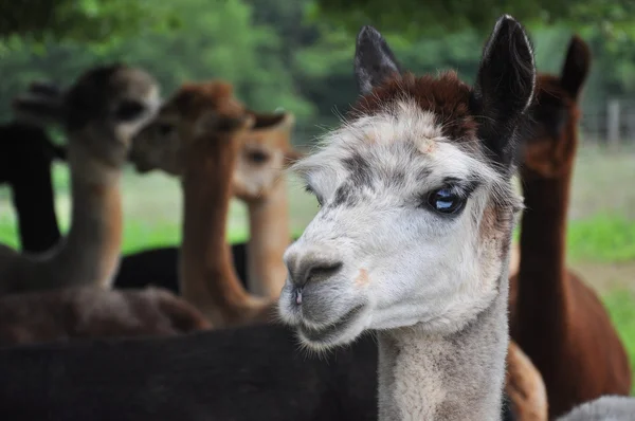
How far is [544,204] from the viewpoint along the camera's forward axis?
156 inches

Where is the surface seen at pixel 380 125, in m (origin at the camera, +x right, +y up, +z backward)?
(0.15, 0.21, -2.13)

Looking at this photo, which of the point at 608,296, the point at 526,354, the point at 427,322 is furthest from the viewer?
the point at 608,296

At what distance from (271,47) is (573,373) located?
24.4 metres

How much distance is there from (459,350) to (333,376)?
97 centimetres

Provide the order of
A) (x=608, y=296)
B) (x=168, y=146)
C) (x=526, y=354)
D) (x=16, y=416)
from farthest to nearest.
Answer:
(x=608, y=296), (x=168, y=146), (x=526, y=354), (x=16, y=416)

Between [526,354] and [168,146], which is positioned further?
[168,146]

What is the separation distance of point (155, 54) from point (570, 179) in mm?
21600

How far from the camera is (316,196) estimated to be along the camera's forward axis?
7.25 feet

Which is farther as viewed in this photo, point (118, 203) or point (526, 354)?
point (118, 203)

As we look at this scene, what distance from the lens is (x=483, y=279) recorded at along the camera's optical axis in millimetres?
2189

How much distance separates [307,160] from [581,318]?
2.38 meters

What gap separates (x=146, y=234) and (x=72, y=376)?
11.0m

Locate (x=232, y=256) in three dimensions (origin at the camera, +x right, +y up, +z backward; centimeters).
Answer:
(-62, -33, -634)

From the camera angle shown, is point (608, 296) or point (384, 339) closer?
point (384, 339)

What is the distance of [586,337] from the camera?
4008mm

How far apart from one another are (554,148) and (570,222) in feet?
36.3

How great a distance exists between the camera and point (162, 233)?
13750 mm

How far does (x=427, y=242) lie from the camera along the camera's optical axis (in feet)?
6.80

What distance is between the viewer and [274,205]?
5688 mm

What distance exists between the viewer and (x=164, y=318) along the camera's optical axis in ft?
13.5

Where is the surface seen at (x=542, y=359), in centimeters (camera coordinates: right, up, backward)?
(97, -64, -374)

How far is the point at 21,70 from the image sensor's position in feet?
64.6
